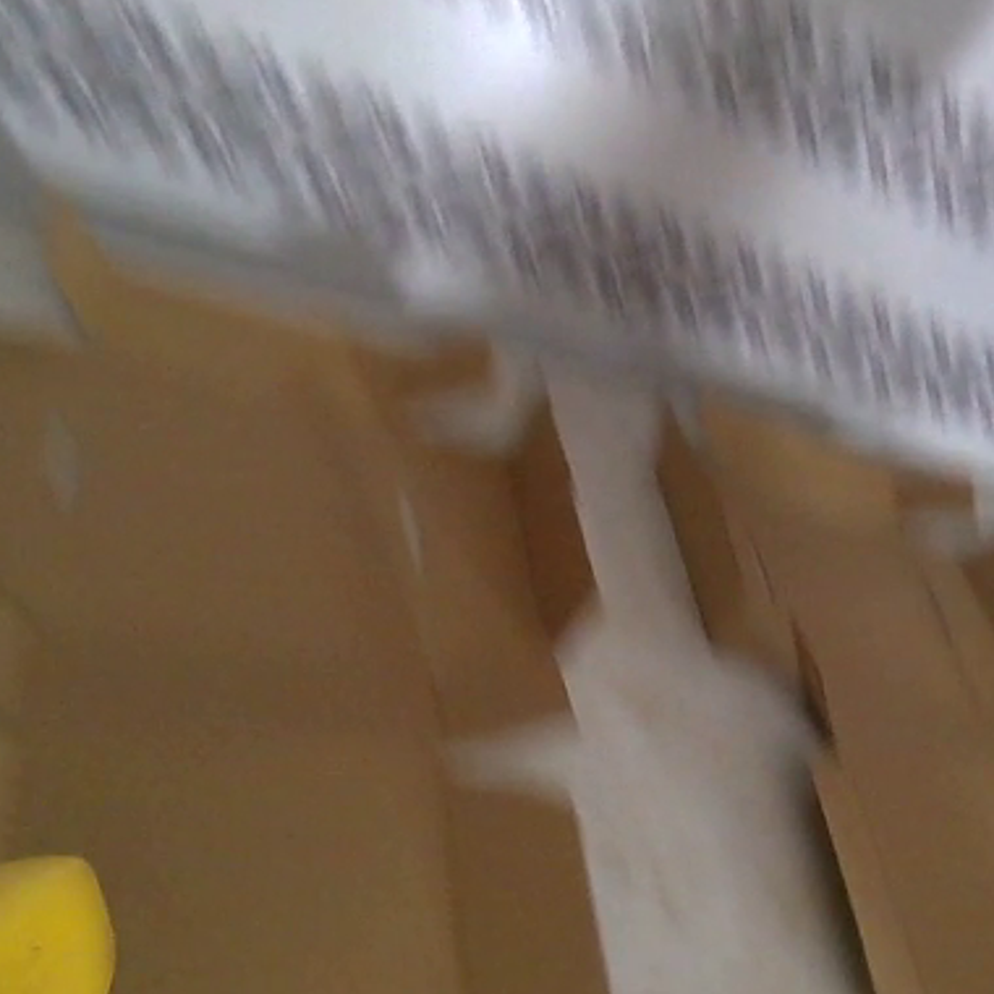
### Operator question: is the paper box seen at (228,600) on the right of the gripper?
no

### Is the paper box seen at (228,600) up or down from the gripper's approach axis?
down

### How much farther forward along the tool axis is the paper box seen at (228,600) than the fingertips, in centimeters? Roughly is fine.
27

